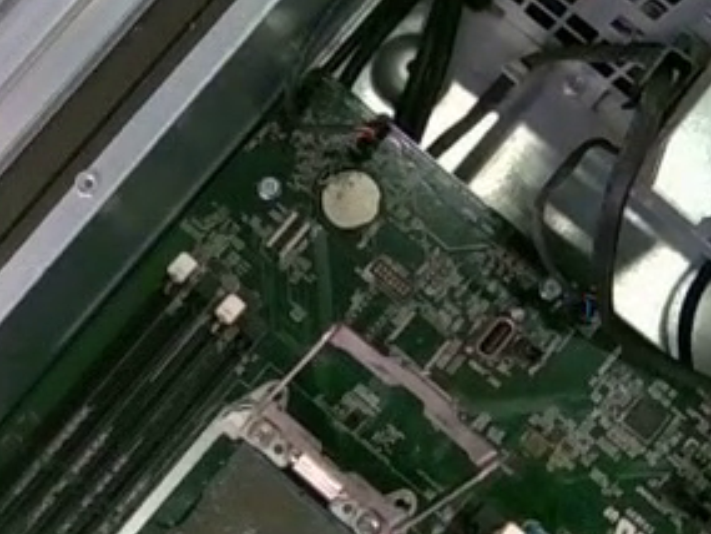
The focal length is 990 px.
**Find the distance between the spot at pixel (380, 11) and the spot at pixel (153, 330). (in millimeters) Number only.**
142

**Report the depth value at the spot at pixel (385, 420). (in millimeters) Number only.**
335

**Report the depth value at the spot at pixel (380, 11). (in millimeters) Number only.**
361

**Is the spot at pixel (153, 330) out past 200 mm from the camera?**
Yes.

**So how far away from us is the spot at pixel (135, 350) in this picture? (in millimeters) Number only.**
326

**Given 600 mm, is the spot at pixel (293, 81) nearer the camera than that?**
Yes.

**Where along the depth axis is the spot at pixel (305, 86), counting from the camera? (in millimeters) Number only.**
340

